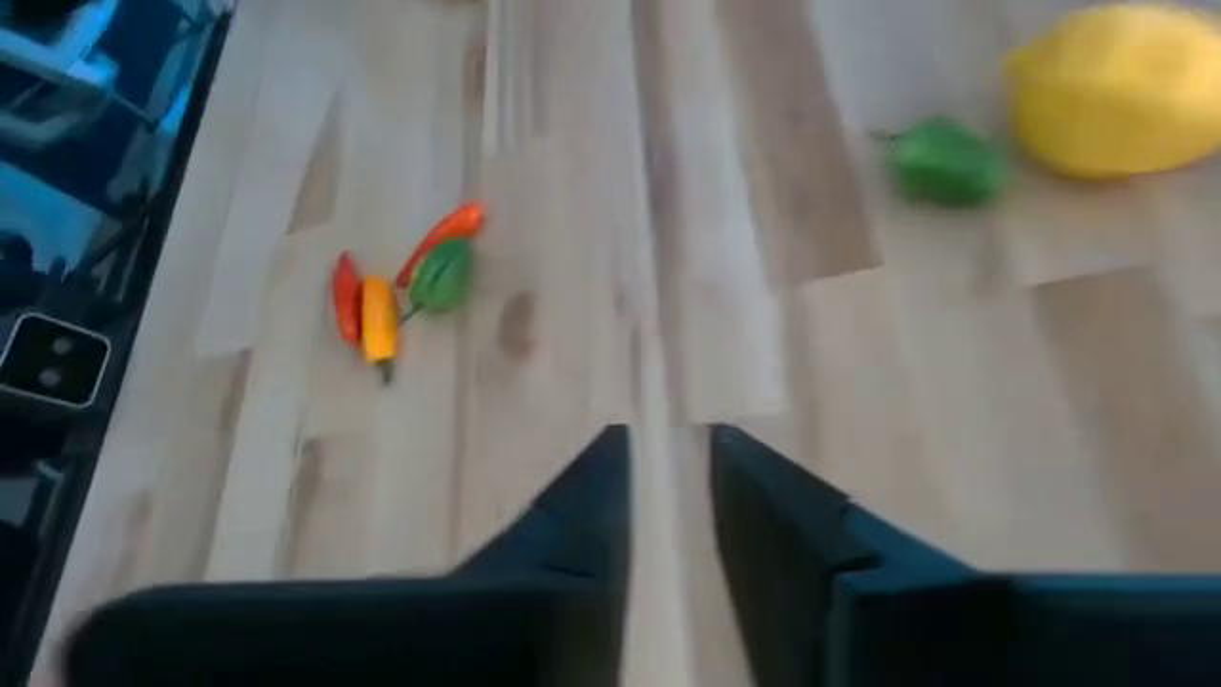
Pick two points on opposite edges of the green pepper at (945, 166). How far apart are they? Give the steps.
True span ≈ 3.1 cm
Opposite edges: (945, 119), (945, 205)
Span in pixels = 205 − 119 = 86 px
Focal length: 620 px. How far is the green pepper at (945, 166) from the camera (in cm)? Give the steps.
Depth = focal length × true span ÷ span in pixels = 620 × 3.1 ÷ 86 = 22.3 cm
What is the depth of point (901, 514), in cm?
19.8
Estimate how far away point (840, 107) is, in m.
0.266
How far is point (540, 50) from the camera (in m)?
0.343
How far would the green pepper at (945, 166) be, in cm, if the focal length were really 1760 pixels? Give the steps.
Depth = focal length × true span ÷ span in pixels = 1760 × 3.1 ÷ 86 = 63.4 cm
